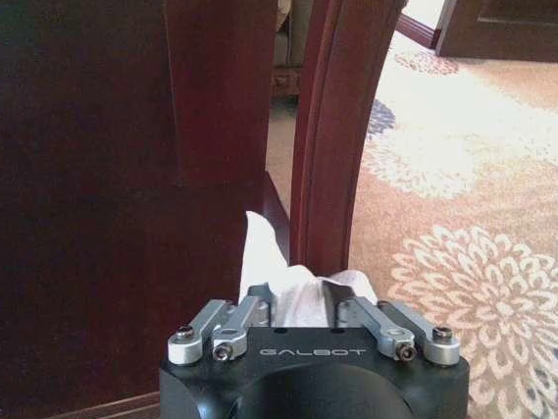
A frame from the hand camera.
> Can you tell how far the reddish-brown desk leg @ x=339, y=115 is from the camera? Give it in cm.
Approximately 37.0 cm.
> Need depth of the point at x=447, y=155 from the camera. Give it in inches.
Close to 44.3 in.
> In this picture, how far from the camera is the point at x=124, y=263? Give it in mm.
Roughly 641 mm.
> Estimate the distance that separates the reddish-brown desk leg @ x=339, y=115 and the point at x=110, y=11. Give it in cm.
Somewhere around 43.7 cm.
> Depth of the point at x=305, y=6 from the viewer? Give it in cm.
I'd estimate 97.1 cm.
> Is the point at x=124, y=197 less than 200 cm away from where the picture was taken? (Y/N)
Y
